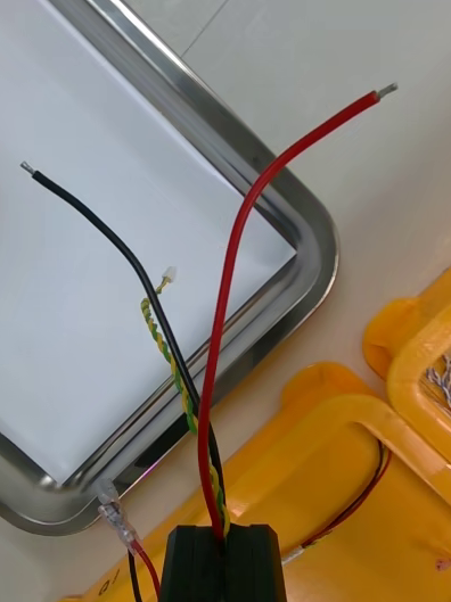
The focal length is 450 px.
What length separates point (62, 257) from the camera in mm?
258

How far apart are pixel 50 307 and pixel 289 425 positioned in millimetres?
153

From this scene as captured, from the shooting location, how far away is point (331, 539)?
298 mm

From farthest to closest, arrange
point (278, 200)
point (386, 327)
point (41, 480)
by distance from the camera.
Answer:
point (41, 480) > point (386, 327) > point (278, 200)

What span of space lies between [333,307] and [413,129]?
10.7 cm

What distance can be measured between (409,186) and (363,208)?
28 millimetres

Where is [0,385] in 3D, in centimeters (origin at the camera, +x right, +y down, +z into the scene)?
(-13.9, 5.2, 27.5)

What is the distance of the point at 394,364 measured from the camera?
0.203 m

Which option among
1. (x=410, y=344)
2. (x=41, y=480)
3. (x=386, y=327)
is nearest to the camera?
(x=410, y=344)

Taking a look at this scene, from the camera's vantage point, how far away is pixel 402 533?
29.7 cm

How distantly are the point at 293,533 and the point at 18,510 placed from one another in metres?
0.176

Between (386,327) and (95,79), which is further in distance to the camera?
(386,327)

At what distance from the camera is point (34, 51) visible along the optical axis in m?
0.236

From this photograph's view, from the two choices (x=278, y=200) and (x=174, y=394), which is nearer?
(x=278, y=200)

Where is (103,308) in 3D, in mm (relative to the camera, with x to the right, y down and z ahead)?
(-72, 5, 264)

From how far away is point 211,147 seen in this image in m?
0.238

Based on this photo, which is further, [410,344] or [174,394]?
[174,394]

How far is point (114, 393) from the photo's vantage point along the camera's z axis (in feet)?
0.901

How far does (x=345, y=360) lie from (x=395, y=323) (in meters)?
0.037

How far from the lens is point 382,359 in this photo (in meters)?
0.265

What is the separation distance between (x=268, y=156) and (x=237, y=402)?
0.482 ft

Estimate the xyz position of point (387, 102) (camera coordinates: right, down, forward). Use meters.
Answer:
(0.087, -0.106, 0.243)

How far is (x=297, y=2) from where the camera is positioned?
0.233 meters
